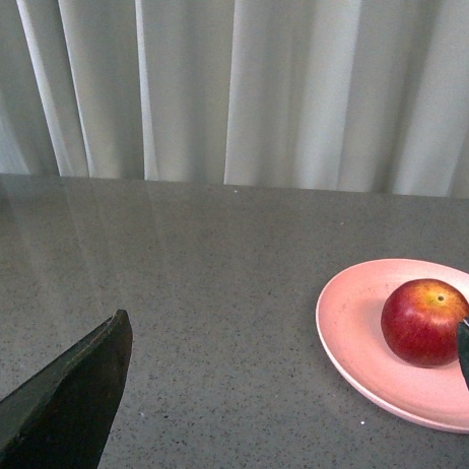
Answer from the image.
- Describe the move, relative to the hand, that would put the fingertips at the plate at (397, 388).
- 12.2 centimetres right, 22.7 centimetres down and 17.2 centimetres forward
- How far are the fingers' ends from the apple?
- 29.2 centimetres
